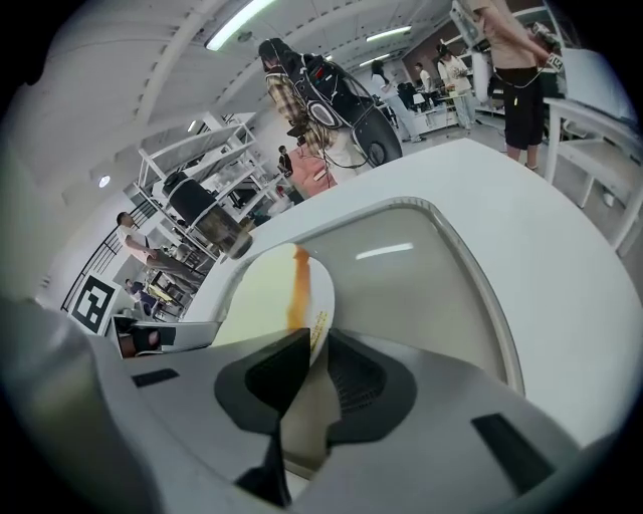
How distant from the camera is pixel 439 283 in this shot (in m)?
0.097

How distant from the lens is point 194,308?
1.172 ft

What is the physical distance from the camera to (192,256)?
11.916 ft

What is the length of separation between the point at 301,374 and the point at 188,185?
0.400m

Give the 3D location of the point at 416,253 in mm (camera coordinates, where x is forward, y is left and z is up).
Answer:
(124, -87, 1)

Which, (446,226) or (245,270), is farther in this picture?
(245,270)

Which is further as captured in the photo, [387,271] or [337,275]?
[337,275]

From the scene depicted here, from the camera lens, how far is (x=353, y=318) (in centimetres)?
11.9

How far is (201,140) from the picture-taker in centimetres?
150.8

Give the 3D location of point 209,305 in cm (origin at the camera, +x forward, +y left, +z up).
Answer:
(30.5, 26.5, -12.3)

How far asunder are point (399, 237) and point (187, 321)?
0.542 metres

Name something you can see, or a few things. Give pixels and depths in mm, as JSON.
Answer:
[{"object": "bread", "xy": [263, 296], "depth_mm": 131}]

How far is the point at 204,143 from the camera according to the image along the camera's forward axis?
1.661 m

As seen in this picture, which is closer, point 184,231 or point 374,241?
point 374,241

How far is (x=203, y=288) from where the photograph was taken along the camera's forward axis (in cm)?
41.4

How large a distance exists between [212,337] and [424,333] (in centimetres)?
20.6

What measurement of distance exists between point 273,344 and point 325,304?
0.174 ft

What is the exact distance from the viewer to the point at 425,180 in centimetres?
18.3
